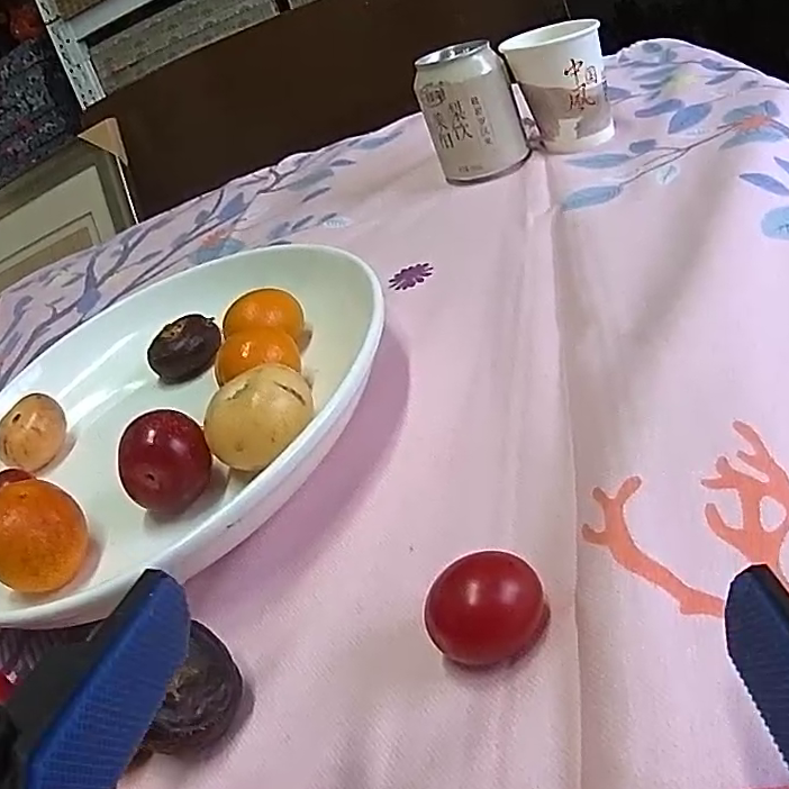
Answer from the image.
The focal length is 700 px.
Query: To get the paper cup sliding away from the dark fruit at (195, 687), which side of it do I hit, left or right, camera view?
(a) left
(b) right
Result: a
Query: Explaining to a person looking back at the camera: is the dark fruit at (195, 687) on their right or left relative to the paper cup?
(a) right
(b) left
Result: a
